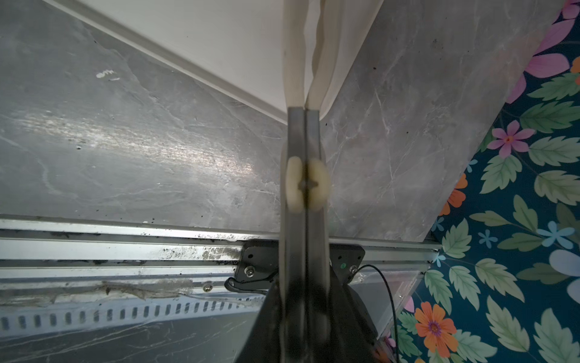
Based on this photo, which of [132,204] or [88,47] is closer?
[88,47]

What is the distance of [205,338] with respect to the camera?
0.949 feet

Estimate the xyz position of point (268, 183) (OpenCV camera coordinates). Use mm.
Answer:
(-40, 9, 236)

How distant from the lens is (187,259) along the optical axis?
9.26 inches

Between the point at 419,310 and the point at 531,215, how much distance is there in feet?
0.923

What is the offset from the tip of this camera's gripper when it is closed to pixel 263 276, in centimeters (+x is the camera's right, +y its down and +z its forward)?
(-5.3, 8.0, 18.3)

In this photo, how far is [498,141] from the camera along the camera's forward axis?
1.254 ft

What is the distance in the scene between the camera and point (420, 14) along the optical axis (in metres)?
0.219

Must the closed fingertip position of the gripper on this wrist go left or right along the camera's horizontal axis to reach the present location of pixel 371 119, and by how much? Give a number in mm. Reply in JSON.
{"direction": "right", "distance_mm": 84}

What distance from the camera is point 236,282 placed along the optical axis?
0.873 ft

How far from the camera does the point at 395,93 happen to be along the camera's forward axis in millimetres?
248

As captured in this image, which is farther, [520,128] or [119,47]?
[520,128]

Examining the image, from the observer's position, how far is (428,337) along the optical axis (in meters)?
0.435

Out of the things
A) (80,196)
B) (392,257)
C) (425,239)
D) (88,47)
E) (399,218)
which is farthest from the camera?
(425,239)

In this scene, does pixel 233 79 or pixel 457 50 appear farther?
pixel 457 50

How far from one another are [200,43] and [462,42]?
0.978 feet

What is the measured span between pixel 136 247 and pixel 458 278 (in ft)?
1.744

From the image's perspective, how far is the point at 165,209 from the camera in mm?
206

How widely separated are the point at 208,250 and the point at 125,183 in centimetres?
10.7

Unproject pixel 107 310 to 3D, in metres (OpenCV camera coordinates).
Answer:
(-0.213, 0.138, 0.220)

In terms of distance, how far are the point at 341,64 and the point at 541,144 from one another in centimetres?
38.0

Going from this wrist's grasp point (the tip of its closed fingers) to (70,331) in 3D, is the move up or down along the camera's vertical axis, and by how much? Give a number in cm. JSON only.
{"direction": "down", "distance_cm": 10.3}

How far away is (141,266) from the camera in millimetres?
221

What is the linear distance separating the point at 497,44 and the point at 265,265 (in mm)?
419

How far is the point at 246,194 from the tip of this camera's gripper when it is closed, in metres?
0.154

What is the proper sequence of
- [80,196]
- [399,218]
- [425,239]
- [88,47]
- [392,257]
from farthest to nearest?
[425,239] > [392,257] > [399,218] > [80,196] > [88,47]

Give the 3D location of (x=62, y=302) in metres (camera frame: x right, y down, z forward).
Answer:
(-0.238, 0.117, 0.201)
